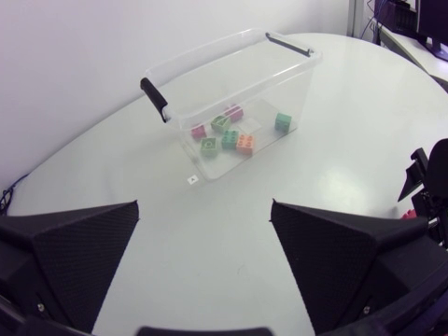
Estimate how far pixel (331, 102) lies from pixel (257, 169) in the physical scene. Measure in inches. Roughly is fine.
about 11in

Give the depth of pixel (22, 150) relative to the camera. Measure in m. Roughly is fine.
about 0.44m

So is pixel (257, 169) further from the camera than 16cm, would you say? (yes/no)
yes

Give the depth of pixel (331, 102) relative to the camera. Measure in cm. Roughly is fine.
about 47cm

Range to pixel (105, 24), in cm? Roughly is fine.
about 40cm

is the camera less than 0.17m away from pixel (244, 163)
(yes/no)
no

